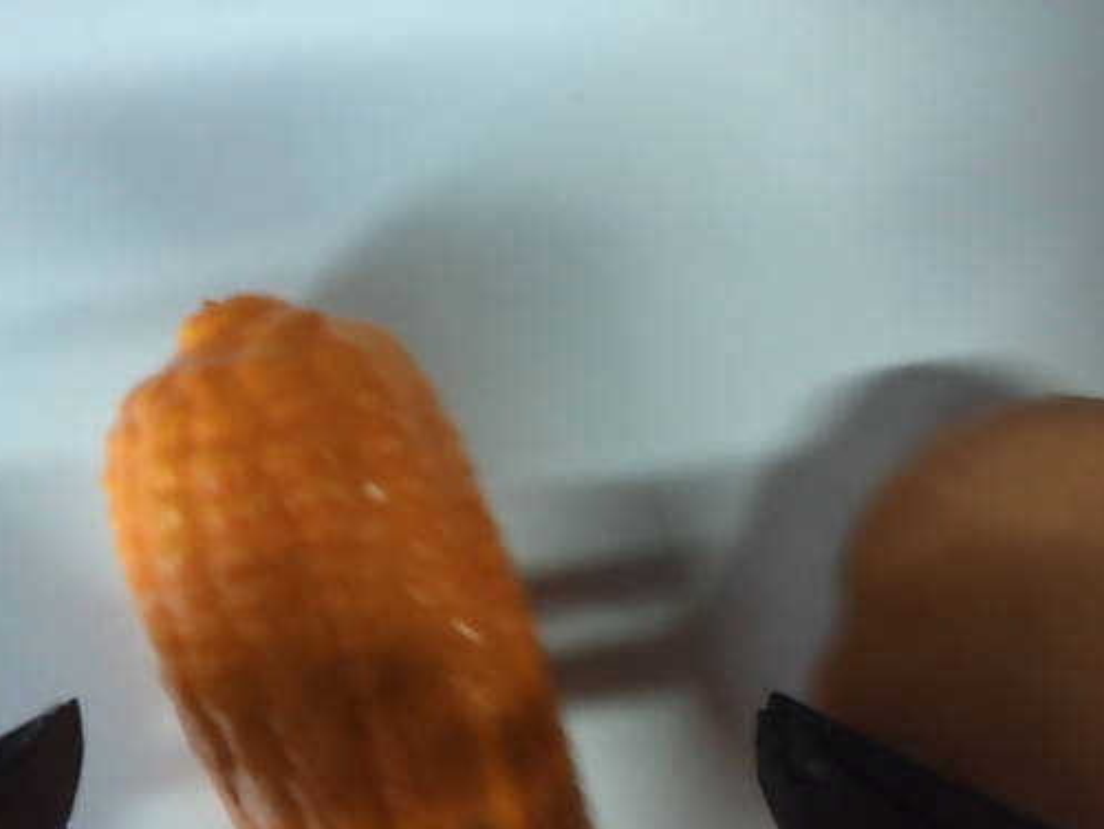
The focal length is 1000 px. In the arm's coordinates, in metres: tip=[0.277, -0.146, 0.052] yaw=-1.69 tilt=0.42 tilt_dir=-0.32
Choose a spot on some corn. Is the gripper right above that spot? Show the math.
Corn: pixel (366, 706)
Going straight down, the gripper lands at: (423, 732)
Error right in the picture: about -0.008 m
Error up in the picture: about 0.006 m
Picture right, in the arm's axes = (cos(yaw), sin(yaw)) = (cos(-1.69), sin(-1.69)) = (-0.119, -0.993)
Picture up, in the arm's axes = (-sin(yaw), cos(yaw)) = (0.993, -0.119)
Move = error right * picture right + error up * picture up = -0.008 * (-0.119, -0.993) + 0.006 * (0.993, -0.119) = (0.007, 0.007) m
Target = tip + move = (0.277, -0.146) + (0.007, 0.007) = (0.284, -0.139) m
Distance to move = sqrt(0.007^2 + 0.007^2) = 0.010 m
Lined up (within 0.02 m)? 0.010 < 0.02, so yes
